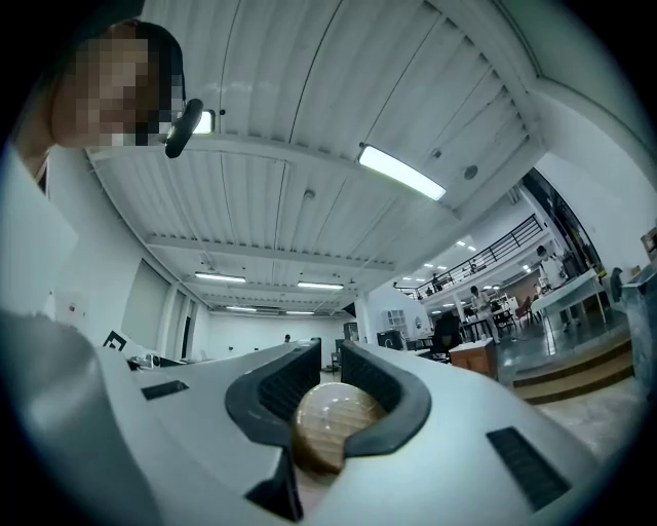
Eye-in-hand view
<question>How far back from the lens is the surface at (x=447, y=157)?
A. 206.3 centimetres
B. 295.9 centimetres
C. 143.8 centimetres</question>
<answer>C</answer>
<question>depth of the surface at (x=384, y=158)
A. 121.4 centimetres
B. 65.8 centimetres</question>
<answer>A</answer>
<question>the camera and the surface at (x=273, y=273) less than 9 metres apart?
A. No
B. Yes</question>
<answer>B</answer>
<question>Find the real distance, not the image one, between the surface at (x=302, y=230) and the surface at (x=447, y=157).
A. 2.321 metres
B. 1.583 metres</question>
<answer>A</answer>
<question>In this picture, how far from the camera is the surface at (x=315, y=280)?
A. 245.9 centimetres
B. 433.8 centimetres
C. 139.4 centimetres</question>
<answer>B</answer>
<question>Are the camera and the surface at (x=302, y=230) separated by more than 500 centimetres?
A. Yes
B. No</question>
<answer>B</answer>
